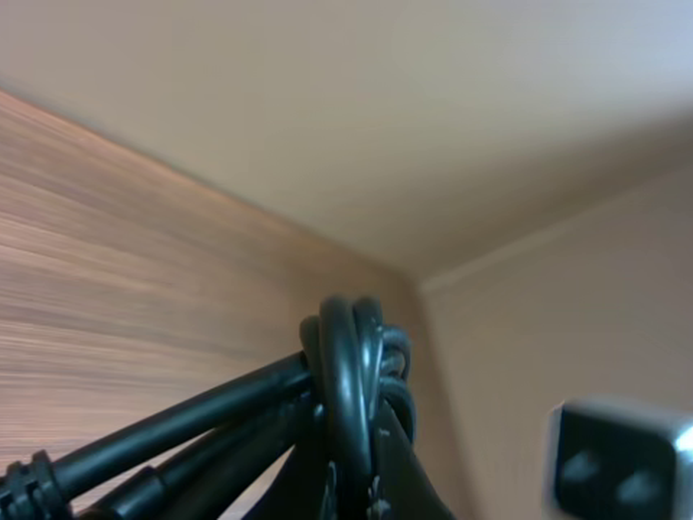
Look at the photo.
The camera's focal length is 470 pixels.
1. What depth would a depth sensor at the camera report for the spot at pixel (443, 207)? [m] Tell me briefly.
I'd estimate 0.802 m.
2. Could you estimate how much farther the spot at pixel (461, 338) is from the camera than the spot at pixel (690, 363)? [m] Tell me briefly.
That's about 0.234 m.
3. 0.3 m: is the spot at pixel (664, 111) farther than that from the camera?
Yes.
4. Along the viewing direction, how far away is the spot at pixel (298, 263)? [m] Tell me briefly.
Somewhere near 0.719 m.
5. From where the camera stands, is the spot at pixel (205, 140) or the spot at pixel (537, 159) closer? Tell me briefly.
The spot at pixel (205, 140) is closer to the camera.
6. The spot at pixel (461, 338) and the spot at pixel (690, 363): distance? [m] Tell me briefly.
Looks like 0.397 m.
